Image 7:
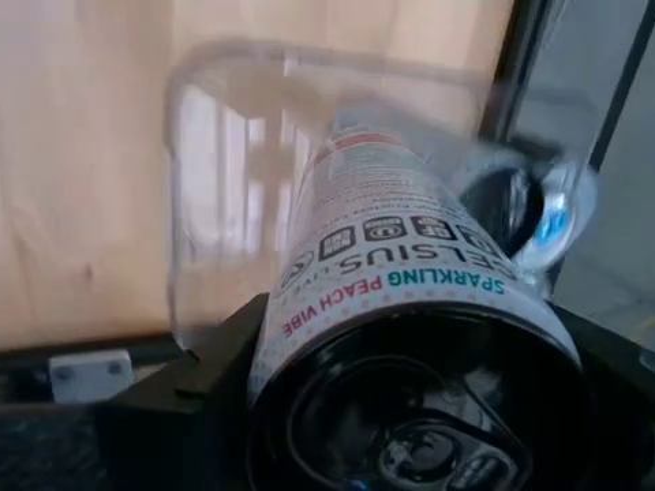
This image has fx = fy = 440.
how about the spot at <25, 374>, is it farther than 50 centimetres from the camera No.
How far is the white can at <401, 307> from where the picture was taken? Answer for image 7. 6.3 centimetres or so.
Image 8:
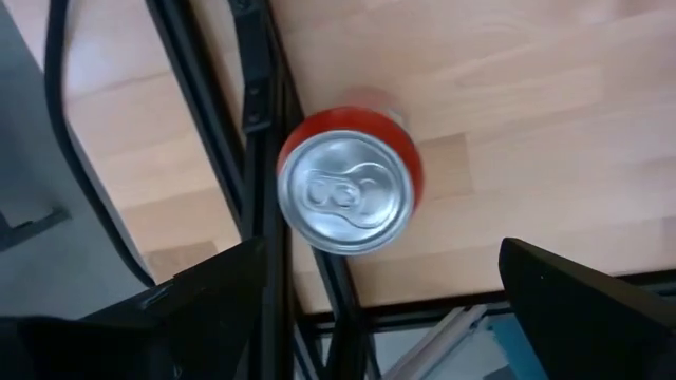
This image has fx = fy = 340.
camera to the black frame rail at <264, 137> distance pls 19.9 centimetres or so.
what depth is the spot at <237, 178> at It's roughly 27.1 centimetres from the lens.
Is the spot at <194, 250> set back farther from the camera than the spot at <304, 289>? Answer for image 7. Yes.
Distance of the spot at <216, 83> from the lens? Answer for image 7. It's roughly 29.5 centimetres from the lens.
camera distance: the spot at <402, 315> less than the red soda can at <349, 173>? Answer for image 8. No.
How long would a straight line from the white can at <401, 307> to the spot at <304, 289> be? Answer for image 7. Estimated: 2.0 centimetres.
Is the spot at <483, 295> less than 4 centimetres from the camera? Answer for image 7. No.
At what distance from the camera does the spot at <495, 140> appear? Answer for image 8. It's 24.5 centimetres away.
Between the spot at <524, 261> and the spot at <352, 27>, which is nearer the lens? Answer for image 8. Going with the spot at <524, 261>.
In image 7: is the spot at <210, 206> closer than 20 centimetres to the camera No.
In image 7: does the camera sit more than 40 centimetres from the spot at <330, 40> No.
